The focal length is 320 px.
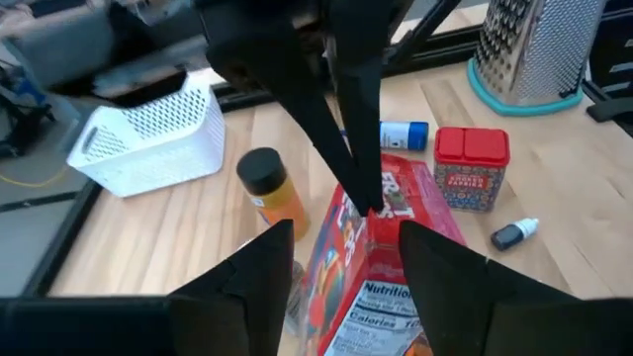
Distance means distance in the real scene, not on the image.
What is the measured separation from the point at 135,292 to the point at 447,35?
23.66 inches

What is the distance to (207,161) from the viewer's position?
45.5 centimetres

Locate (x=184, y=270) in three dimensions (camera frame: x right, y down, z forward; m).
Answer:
(-0.160, 0.106, 0.378)

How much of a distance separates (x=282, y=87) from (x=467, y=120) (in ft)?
1.304

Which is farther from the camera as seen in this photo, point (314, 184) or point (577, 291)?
point (314, 184)

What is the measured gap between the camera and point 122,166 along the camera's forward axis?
1.416 ft

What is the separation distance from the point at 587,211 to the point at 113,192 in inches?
23.40

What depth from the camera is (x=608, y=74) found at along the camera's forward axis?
0.539 meters

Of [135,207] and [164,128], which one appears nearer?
[135,207]

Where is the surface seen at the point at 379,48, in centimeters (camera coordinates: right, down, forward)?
(2.0, -4.4, 10.6)

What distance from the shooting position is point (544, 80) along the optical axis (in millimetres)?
392

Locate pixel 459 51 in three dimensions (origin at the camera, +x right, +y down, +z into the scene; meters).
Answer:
(0.227, -0.209, 0.514)

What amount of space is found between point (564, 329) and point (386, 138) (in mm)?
384

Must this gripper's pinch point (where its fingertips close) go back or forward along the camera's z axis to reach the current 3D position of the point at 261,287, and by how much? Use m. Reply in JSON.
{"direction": "back", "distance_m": 0.041}

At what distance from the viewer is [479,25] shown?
541 millimetres

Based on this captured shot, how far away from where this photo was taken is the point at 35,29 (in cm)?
9.3

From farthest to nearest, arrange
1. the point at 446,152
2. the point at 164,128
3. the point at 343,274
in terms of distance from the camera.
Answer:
the point at 164,128 → the point at 446,152 → the point at 343,274

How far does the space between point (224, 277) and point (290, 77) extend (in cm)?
6.8

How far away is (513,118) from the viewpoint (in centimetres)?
42.3

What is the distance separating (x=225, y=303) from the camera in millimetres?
54

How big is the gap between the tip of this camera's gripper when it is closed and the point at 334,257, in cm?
4.7

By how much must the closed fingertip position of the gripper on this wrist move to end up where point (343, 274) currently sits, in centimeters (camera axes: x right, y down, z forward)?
(0.0, 2.0, 2.4)

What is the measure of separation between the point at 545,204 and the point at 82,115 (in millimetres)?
2972

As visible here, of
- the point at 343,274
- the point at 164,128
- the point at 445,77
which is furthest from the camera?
the point at 164,128

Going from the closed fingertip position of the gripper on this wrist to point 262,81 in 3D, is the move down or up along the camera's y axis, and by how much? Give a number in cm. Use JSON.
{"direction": "up", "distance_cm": 5.2}

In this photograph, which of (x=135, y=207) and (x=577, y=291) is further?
(x=135, y=207)

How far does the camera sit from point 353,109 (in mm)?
111
